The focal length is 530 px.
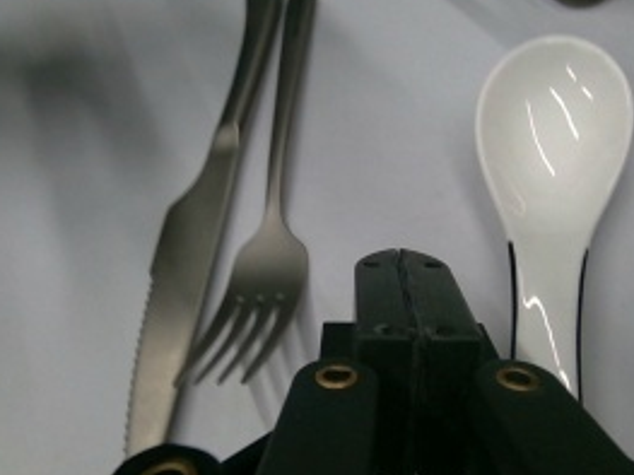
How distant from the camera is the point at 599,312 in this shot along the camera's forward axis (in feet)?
0.414

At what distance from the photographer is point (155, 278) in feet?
0.538

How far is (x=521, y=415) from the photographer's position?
0.193ft

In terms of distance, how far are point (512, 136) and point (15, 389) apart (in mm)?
161

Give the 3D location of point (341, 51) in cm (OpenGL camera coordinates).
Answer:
(1.0, 7.4, -21.0)

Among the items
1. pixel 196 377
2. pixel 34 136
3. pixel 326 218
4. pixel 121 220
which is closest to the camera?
pixel 196 377

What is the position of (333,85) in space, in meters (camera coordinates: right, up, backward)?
(0.007, 0.057, -0.199)

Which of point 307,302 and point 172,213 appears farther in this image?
point 172,213

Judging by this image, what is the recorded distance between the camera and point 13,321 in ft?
0.559

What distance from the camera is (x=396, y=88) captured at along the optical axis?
0.626 feet

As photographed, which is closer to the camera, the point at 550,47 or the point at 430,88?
the point at 550,47

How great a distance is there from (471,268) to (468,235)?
11 mm

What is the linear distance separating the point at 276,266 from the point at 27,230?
0.327 ft

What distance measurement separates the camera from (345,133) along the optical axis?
18.3cm

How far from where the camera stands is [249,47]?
220mm

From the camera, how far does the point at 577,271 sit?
0.126m

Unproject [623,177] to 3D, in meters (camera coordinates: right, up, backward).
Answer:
(0.088, 0.017, -0.147)

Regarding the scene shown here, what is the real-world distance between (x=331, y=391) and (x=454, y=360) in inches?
0.72

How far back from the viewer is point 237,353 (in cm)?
14.4

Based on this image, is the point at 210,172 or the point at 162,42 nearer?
the point at 210,172

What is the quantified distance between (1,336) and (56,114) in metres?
0.105

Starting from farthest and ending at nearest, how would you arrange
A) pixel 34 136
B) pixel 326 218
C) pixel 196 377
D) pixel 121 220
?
pixel 34 136 → pixel 121 220 → pixel 326 218 → pixel 196 377

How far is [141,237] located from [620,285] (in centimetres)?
14.5
